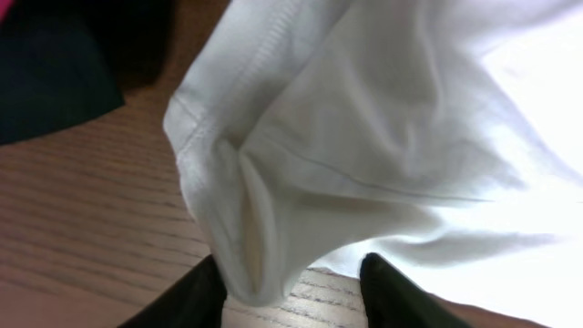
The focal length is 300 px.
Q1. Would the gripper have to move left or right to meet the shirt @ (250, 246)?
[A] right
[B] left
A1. B

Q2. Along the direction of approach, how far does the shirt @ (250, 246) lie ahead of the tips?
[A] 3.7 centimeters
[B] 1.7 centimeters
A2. B

